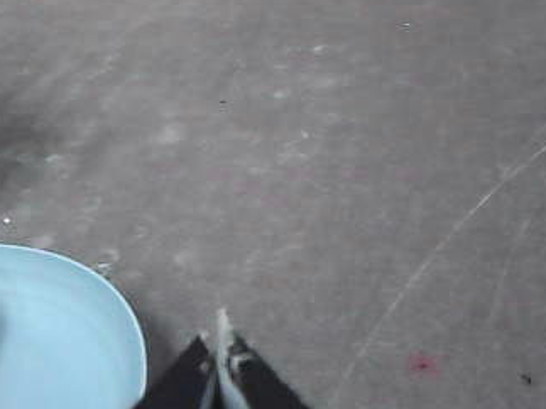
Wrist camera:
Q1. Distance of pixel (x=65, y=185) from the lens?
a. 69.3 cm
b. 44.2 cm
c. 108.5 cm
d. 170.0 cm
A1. b

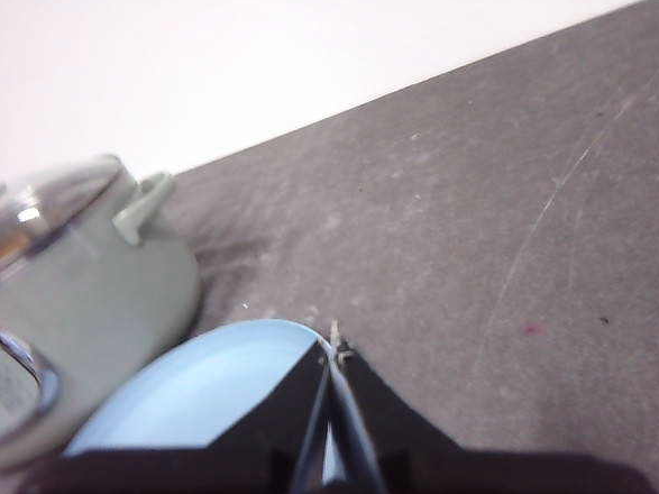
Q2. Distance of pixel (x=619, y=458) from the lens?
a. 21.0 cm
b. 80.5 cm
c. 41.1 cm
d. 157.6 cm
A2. a

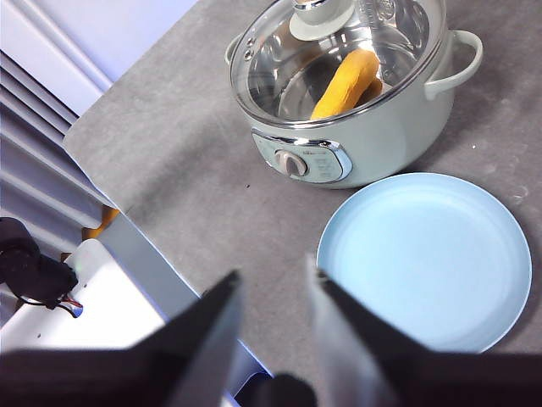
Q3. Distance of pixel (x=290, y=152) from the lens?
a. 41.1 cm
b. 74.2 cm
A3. a

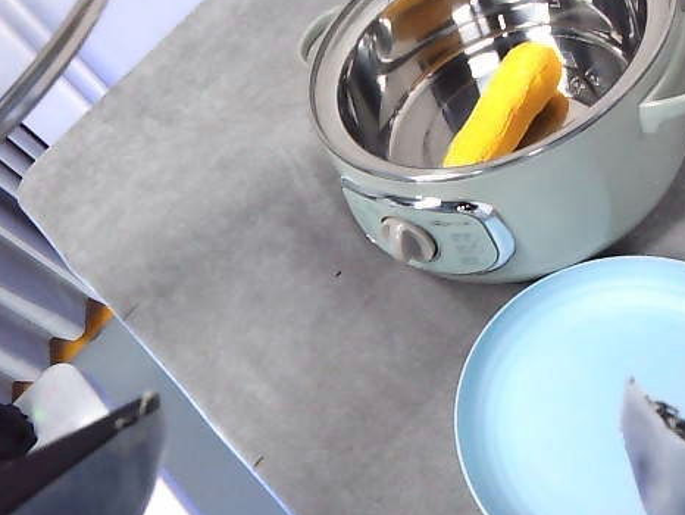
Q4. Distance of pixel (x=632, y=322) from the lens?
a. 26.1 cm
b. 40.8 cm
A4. b

